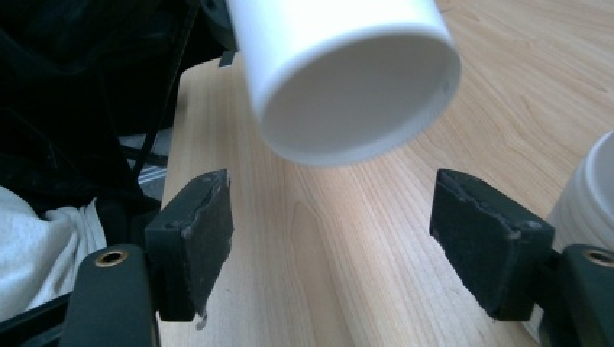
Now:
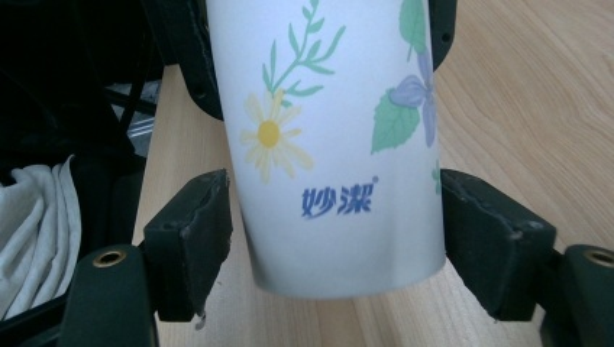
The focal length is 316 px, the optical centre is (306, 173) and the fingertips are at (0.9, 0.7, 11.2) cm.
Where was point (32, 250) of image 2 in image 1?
[71, 274]
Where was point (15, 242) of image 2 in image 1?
[59, 265]
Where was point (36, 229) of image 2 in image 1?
[73, 257]
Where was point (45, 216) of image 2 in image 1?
[79, 246]
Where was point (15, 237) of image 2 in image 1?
[58, 262]
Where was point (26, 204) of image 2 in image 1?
[65, 236]
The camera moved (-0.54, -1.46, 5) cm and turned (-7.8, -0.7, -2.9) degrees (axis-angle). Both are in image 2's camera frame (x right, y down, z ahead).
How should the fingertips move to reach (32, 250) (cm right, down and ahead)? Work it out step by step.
In image 1: (71, 274)
Lens distortion: small
Without the rotation = (71, 274) rotated by (7.8, 0.7, 2.9) degrees = (80, 216)
Disparity in x = 80 - 32 = 48 px
Pixels from centre = 80 - 306 = -226 px
Depth = (focal length * move right - pixels from centre * move ahead) / disparity = (316 * (-0.54) - (-226) * 5) / 48 = (-170.64 - (-1130)) / 48 = 959.36 / 48 = 20.0 cm
Right of the camera: about -17.5 cm
Down from the camera: about 5.0 cm
Offset = (right, down, depth) - fingertips = (-17.5, 5.0, 20.0) - (0.9, 0.7, 11.2) = (-18.4, 4.3, 8.8) cm
Between the fingers? no
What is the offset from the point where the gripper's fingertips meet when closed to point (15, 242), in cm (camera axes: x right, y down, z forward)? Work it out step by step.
In image 1: (59, 265)
Lens distortion: small
Without the rotation = (59, 265) rotated by (7.8, 0.7, 2.9) degrees = (69, 207)
Disparity in x = 69 - 15 = 54 px
Pixels from centre = 69 - 306 = -237 px
Depth = (focal length * move right - pixels from centre * move ahead) / disparity = (316 * (-0.54) - (-237) * 5) / 54 = (-170.64 - (-1185)) / 54 = 1014.36 / 54 = 18.8 cm
Right of the camera: about -17.5 cm
Down from the camera: about 4.1 cm
Offset = (right, down, depth) - fingertips = (-17.5, 4.1, 18.8) - (0.9, 0.7, 11.2) = (-18.4, 3.4, 7.6) cm
Between the fingers? no
